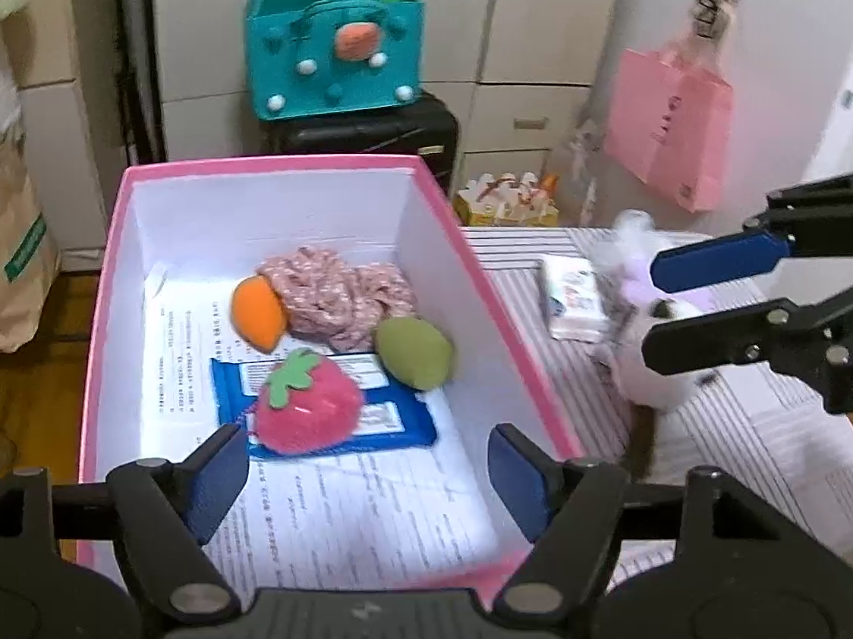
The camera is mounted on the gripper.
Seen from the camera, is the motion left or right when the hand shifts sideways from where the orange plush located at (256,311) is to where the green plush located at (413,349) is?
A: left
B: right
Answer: B
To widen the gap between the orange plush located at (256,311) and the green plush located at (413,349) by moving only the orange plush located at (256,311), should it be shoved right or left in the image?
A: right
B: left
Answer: B
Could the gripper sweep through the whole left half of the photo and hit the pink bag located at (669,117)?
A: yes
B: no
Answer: B
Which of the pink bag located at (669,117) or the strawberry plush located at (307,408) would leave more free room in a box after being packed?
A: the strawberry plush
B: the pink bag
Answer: A
